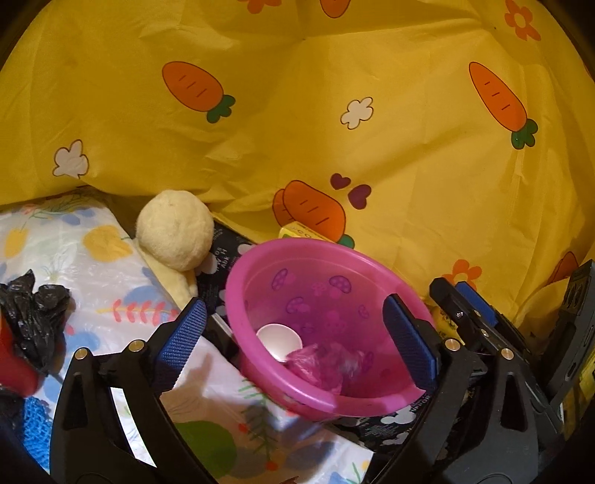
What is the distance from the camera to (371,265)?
0.32 m

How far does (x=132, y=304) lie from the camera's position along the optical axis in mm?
197

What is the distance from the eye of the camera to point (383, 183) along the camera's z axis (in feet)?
1.24

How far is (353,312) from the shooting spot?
0.34 metres

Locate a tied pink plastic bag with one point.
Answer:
[316,366]

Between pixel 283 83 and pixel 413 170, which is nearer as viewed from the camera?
pixel 413 170

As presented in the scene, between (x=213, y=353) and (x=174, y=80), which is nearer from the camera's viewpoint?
(x=213, y=353)

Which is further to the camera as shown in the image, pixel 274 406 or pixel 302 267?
pixel 302 267

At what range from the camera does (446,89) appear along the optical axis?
0.825 feet

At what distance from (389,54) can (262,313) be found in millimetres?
492

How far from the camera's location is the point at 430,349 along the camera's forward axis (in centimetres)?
6.5

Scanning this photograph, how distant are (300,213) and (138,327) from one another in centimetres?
36.6

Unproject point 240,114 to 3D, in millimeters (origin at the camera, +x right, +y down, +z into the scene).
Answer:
(-114, -258, 416)

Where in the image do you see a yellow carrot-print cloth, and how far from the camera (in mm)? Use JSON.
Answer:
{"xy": [297, 111], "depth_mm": 407}

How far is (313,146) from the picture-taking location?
1.317ft

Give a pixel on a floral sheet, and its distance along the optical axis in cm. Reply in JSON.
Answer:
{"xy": [111, 282], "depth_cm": 20.0}

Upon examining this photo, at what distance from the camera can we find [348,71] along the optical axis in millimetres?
334

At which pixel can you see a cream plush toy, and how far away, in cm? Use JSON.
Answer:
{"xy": [172, 231], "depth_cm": 31.2}

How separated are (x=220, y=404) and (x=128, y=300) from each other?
15.1cm

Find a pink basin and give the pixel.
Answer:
(260, 379)

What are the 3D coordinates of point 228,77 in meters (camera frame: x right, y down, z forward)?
(-0.125, -0.304, 0.342)

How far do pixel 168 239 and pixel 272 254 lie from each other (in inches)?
6.76

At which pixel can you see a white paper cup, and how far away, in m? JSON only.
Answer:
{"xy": [279, 341], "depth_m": 0.325}
